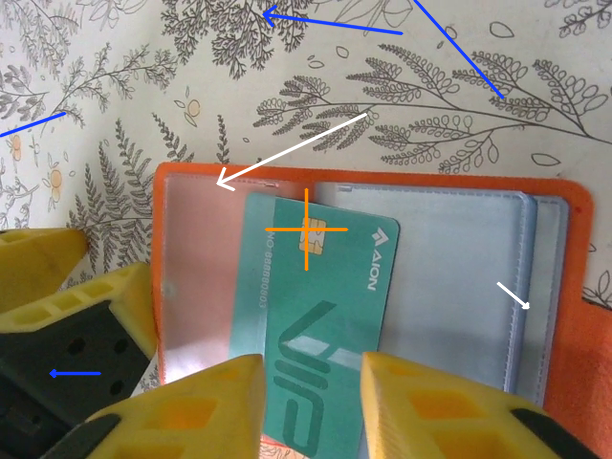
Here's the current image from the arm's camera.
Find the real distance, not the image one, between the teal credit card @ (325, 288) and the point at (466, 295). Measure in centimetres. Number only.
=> 4.3
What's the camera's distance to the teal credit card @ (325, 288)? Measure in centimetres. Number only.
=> 12.3
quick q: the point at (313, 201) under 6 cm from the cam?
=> No
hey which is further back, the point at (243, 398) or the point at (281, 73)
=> point at (281, 73)
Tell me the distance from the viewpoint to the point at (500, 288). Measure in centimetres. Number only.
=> 10.0
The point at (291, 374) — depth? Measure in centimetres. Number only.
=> 12.9
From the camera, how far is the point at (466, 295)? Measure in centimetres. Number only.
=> 10.5
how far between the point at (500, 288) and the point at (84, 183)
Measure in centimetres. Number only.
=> 21.5
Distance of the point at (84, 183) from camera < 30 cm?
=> Yes
